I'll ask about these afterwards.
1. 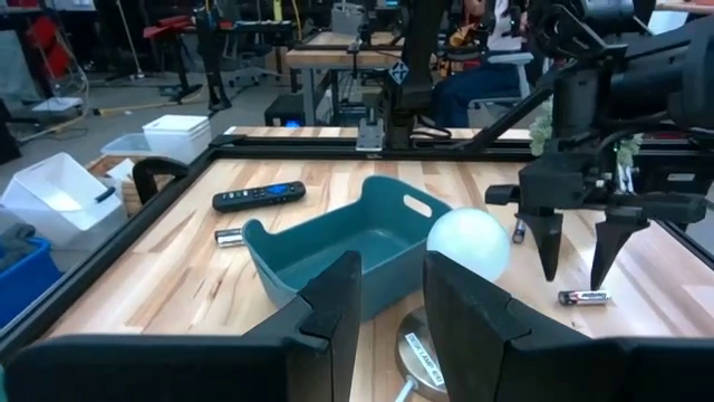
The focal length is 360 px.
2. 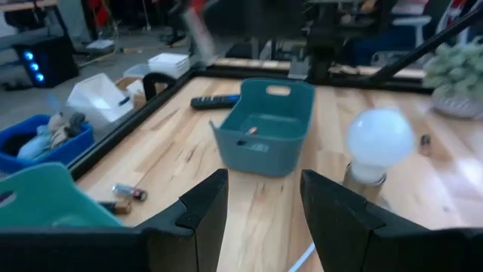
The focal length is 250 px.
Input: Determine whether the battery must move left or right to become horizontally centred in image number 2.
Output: Right
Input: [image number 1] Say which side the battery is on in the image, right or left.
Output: Right
